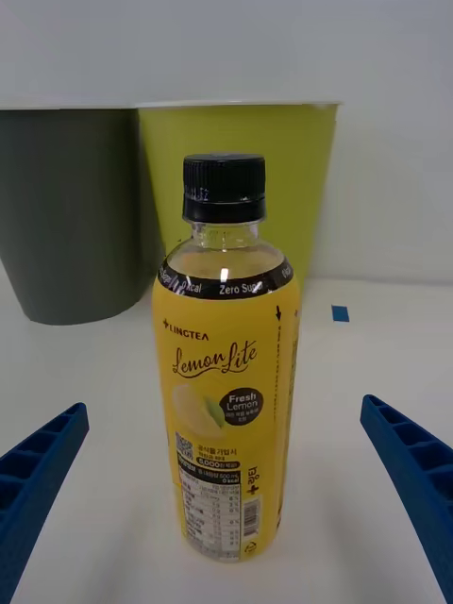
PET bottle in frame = yes
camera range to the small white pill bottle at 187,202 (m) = not in view
